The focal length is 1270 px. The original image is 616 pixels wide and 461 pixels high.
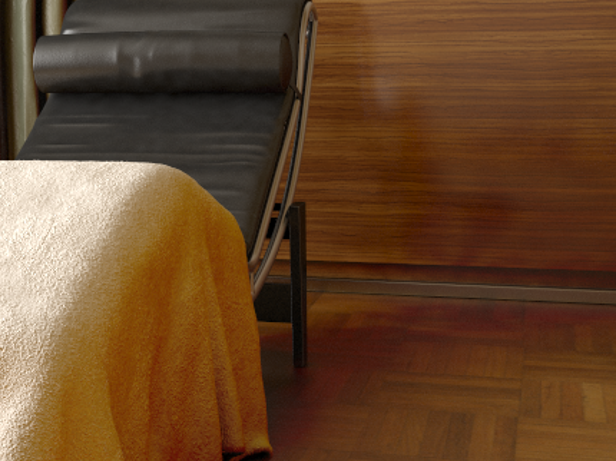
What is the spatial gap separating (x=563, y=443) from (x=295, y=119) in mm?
871

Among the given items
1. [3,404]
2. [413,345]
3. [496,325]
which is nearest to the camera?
[3,404]

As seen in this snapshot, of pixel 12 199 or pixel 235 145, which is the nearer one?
pixel 12 199

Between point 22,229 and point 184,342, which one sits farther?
point 184,342

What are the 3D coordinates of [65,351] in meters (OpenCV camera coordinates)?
(-0.27, 0.13, 1.41)

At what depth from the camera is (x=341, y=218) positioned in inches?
135

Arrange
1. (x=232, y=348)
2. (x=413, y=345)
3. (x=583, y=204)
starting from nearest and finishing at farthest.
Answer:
(x=232, y=348), (x=413, y=345), (x=583, y=204)

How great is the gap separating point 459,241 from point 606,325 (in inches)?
17.5

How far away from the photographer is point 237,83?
2664mm

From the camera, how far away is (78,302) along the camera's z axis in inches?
57.6

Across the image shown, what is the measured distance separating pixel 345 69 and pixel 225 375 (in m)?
1.64

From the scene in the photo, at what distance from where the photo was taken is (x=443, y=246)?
340 centimetres

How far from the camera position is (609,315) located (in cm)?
323

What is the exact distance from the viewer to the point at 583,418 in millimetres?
2397

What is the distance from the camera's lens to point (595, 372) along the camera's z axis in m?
2.71

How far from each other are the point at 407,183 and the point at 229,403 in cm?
160

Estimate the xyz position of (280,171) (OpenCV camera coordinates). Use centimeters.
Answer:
(-6, -12, 258)

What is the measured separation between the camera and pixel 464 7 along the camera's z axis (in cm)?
329

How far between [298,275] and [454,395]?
0.40 metres

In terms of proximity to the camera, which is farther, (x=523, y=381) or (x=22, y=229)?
(x=523, y=381)

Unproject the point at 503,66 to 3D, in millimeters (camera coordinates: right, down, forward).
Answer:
(497, -422, 3299)

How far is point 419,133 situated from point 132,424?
192cm

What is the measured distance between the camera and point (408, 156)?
11.1 feet
